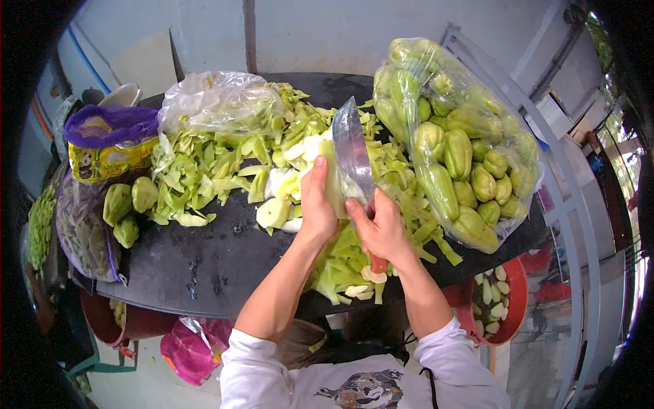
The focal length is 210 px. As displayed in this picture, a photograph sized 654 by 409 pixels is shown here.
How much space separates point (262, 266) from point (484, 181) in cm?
53.2

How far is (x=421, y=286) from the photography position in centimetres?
30.4

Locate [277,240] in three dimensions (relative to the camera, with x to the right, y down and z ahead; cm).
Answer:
(-11.3, 7.2, 38.9)

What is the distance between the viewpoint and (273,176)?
45.0cm

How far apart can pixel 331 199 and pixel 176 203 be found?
351 mm

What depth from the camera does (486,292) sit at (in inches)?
28.12

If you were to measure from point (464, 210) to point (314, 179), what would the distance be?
1.164ft

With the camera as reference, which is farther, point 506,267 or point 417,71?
point 506,267

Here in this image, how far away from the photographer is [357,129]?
0.27 m

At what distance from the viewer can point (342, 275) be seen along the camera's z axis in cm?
35.3

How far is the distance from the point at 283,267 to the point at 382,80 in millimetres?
474

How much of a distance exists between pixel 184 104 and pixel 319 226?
42.9 centimetres

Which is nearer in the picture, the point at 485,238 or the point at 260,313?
the point at 260,313

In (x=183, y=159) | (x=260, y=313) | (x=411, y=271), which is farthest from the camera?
(x=183, y=159)

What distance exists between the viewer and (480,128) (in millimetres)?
426

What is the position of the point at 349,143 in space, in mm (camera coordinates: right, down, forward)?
(18, -80, 273)

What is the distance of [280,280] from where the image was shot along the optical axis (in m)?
0.28

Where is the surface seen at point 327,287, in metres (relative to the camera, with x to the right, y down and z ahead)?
(-0.014, 0.150, 0.349)

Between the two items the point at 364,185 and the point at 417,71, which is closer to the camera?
the point at 364,185

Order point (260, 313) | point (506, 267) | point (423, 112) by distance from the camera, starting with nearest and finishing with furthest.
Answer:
1. point (260, 313)
2. point (423, 112)
3. point (506, 267)

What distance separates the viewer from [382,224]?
289 millimetres

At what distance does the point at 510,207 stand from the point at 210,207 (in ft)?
2.56

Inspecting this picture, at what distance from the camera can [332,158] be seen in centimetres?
27.4
